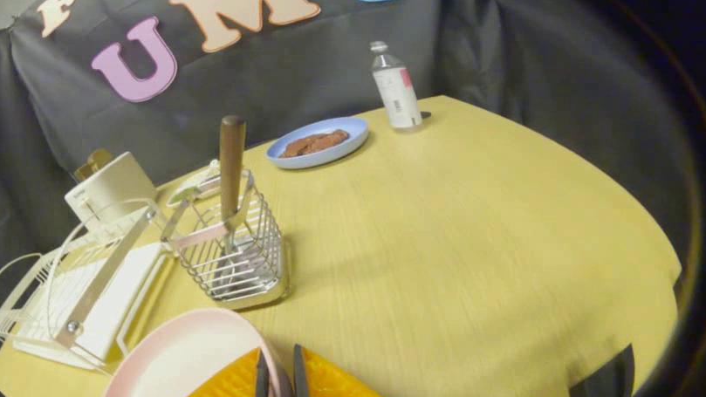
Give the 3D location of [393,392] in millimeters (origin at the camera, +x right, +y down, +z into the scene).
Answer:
(35, 139, 144)

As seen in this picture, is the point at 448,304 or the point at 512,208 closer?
the point at 448,304

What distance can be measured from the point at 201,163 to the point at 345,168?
618 millimetres

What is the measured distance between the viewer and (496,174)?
0.326 m

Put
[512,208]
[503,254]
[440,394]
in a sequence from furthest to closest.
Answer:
[512,208] > [503,254] > [440,394]

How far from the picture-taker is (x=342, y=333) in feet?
0.641

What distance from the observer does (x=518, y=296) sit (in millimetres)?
185

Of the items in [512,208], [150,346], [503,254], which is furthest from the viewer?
[512,208]

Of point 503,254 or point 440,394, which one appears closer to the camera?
point 440,394

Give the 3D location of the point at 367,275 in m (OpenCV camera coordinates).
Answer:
(0.015, 0.076, 0.244)

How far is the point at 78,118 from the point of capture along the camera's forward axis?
60.7 centimetres

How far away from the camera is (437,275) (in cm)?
22.5

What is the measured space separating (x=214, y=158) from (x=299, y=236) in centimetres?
66.0

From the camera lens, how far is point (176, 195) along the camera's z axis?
529 mm

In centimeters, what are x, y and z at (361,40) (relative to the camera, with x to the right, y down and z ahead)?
(5.5, -49.6, 66.9)

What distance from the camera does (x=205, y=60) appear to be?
25.78 inches

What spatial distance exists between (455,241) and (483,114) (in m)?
0.375

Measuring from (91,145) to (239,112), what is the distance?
1.859 feet

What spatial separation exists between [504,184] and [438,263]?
0.153m

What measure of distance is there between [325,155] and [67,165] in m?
0.999

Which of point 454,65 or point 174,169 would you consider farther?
point 174,169

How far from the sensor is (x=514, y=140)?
0.389 meters

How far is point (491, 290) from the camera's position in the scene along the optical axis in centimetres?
19.8
